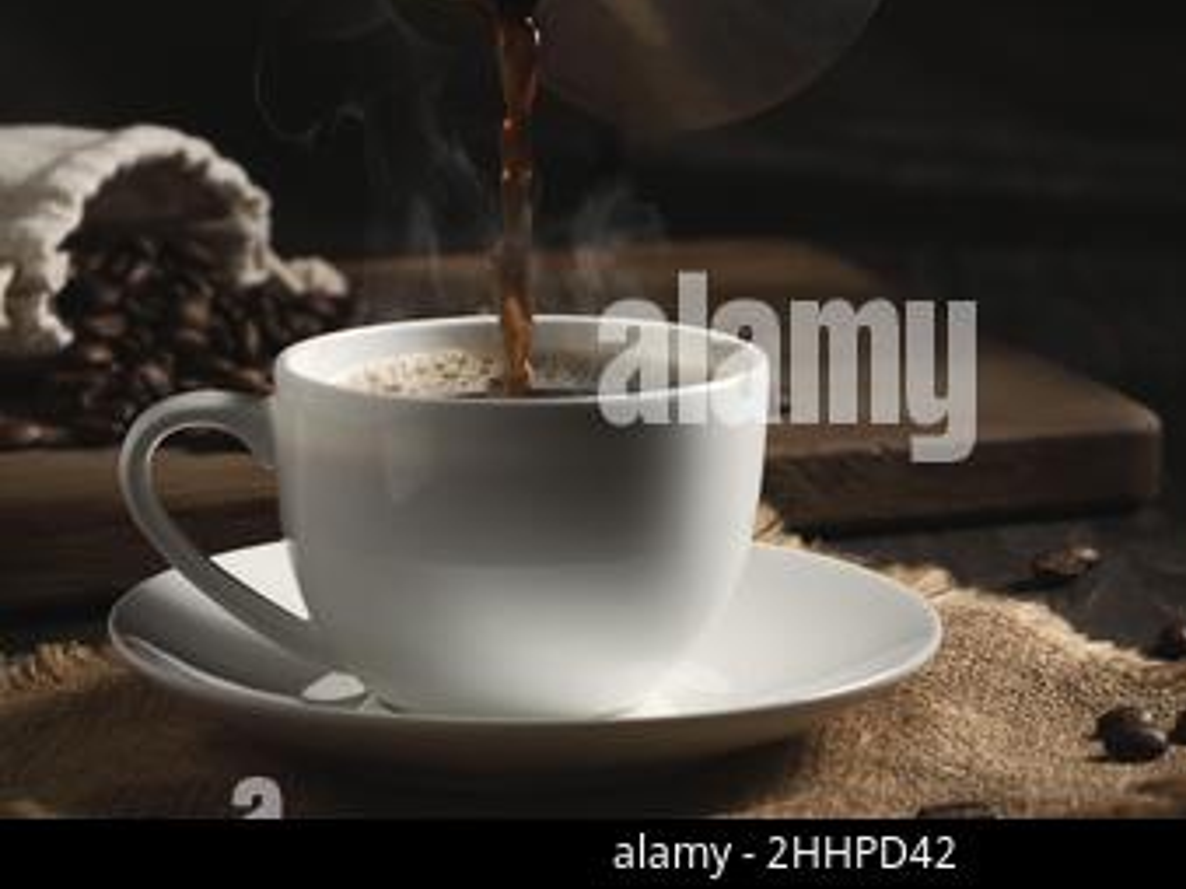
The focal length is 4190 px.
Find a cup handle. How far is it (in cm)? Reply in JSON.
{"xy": [176, 540], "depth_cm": 76.5}
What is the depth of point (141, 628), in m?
0.768
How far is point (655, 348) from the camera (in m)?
0.784
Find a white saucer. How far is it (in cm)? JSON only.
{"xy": [697, 705], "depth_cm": 77.2}
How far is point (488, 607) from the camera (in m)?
0.734
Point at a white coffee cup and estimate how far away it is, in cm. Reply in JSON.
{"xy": [491, 516], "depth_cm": 72.7}
